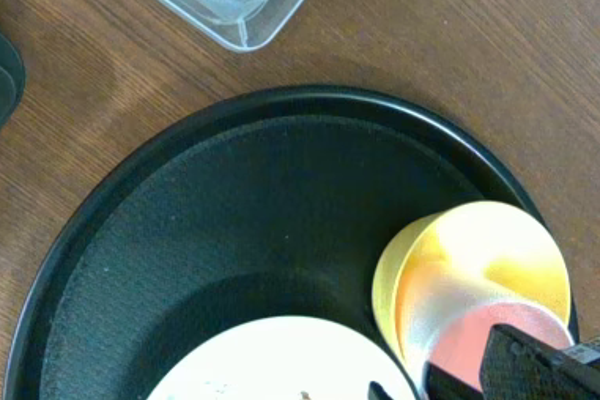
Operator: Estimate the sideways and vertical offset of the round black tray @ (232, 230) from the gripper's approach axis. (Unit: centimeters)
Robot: left by 0.4 centimeters, down by 9.3 centimeters
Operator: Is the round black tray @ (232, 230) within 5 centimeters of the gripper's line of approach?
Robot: no
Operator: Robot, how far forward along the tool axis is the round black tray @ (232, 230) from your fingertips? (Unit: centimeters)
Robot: ~19.0 centimeters
